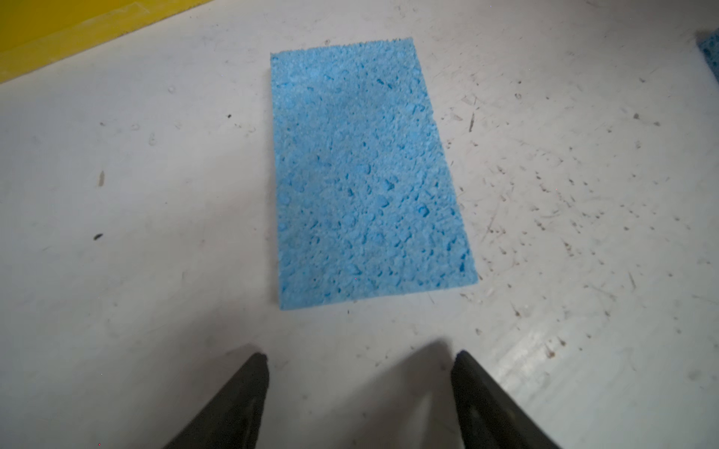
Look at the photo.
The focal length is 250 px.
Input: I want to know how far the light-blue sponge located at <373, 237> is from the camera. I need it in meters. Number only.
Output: 0.101
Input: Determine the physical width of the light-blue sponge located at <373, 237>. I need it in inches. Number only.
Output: 2.9
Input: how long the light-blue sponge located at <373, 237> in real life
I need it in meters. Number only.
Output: 0.117
